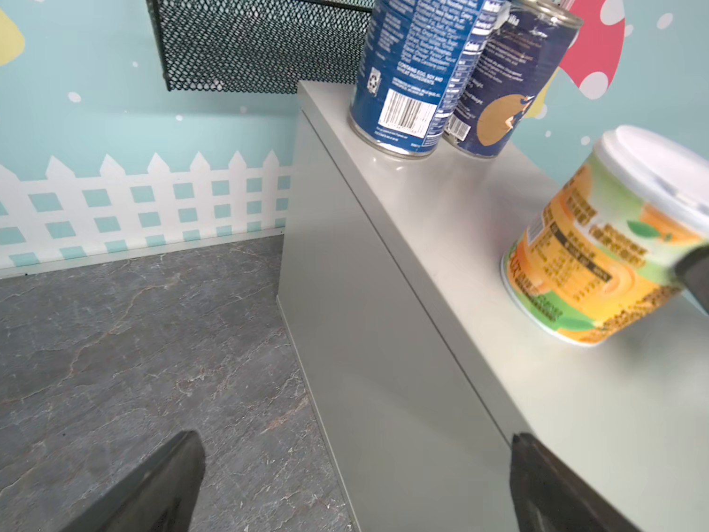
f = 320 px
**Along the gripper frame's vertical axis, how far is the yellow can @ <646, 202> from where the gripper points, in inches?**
2.1in up

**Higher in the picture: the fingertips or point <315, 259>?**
point <315, 259>

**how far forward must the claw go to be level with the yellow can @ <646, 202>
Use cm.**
about 6.4cm

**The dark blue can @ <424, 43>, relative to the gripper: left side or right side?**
right

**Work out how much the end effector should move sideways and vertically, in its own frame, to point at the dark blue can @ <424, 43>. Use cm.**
4.9cm to the right, 11.9cm up

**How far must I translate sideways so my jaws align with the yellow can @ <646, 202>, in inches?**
4.8in to the right

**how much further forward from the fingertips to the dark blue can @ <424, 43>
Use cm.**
about 18.2cm

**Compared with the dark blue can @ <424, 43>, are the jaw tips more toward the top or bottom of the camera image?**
bottom

